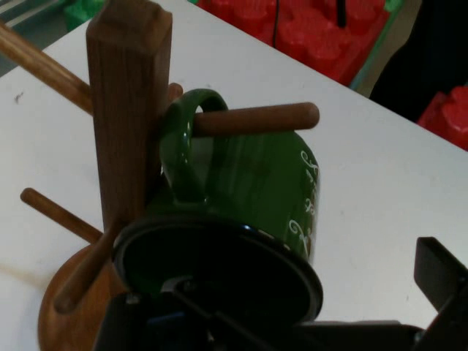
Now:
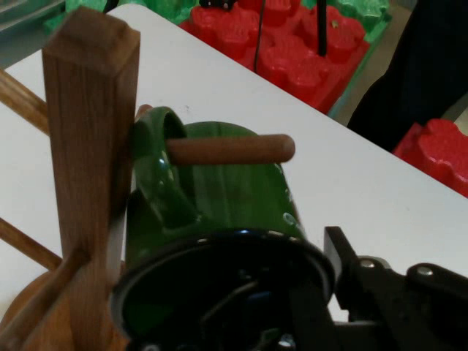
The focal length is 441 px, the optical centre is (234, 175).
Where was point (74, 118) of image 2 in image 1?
[116, 96]
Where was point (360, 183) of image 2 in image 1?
[384, 154]
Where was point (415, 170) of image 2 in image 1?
[439, 139]
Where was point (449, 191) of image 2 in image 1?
out of view
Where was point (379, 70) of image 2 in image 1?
[400, 39]
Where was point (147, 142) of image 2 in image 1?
[181, 116]
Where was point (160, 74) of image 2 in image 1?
[180, 55]
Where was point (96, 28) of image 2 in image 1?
[133, 12]
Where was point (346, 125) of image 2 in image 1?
[369, 96]
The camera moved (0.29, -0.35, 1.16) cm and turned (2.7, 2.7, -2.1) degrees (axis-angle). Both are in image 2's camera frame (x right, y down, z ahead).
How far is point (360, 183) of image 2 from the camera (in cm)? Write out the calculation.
In image 1: (384, 154)
Lens distortion: small
With the camera's turn undone = (384, 154) rotated by (-2.7, -2.7, 2.1) degrees = (361, 180)
Parallax in y = 180 - 183 = -3 px, too small to triangulate
Depth by eye ≈ 57.6 cm
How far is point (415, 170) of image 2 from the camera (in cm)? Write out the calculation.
In image 1: (439, 139)
Lens distortion: small
With the camera's turn undone = (439, 139) rotated by (-2.7, -2.7, 2.1) degrees = (415, 167)
Parallax in y = 167 - 170 = -3 px, too small to triangulate
Depth by eye ≈ 61.8 cm
